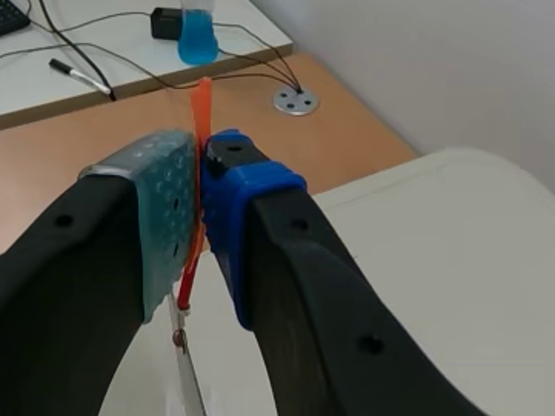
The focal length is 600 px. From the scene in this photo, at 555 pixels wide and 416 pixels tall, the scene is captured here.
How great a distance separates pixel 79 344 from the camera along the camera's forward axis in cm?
8.7

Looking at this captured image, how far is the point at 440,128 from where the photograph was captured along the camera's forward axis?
84.9 centimetres

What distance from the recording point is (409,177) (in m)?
0.552

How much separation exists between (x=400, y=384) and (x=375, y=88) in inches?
35.85

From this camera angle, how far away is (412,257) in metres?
0.494

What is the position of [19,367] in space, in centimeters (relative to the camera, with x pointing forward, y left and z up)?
(7.3, 3.1, -1.9)

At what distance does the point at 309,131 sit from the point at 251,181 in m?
0.824

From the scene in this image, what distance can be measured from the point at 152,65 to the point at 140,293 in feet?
3.071

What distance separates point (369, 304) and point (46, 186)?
0.794 meters

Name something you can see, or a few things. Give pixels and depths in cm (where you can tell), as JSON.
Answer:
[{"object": "desk", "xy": [34, 8], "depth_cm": 108.3}, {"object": "orange handle", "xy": [202, 108]}]

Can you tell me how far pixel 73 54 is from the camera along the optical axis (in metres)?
0.992

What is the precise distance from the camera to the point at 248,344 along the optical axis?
0.432 metres

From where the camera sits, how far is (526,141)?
728 millimetres

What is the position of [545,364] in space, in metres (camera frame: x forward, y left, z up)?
(0.439, -0.187, -0.109)

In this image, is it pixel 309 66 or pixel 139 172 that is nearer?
pixel 139 172

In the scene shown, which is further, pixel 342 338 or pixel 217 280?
pixel 217 280

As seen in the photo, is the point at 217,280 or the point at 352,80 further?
the point at 352,80

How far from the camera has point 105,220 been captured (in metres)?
0.090
